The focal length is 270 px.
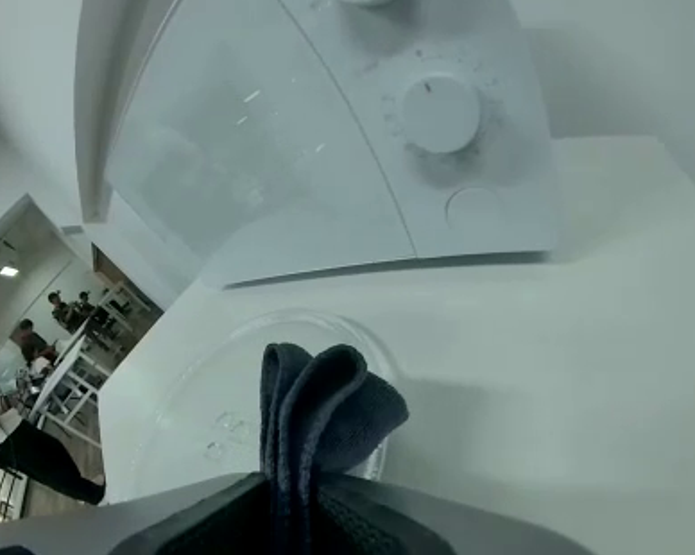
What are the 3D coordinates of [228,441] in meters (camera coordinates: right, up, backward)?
(-0.093, -0.131, -0.176)

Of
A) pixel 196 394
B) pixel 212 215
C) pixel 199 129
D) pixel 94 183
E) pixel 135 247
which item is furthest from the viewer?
pixel 135 247

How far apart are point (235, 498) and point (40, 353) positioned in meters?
4.482

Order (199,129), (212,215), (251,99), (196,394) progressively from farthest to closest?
(212,215)
(196,394)
(199,129)
(251,99)

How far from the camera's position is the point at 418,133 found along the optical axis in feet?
0.487

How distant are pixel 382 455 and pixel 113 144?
39.8 centimetres

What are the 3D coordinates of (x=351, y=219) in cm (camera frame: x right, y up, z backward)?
(0.4, 4.5, -21.6)

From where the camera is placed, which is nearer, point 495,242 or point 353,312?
point 495,242

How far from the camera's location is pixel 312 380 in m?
0.094

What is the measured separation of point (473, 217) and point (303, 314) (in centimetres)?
16.4

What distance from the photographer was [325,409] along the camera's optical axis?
0.091 metres

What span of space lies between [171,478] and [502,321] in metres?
0.293

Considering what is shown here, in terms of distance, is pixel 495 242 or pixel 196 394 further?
pixel 196 394

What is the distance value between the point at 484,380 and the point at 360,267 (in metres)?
0.170

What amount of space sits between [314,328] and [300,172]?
0.420 feet

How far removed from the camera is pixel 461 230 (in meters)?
0.184

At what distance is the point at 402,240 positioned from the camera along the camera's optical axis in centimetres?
21.2

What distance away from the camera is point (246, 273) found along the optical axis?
0.344m

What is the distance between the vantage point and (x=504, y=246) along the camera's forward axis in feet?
0.585

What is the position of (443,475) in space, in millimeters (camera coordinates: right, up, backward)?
(51, -92, -109)

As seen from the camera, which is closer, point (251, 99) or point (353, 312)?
point (251, 99)

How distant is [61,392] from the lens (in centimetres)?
127.8

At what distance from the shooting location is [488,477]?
0.101 m
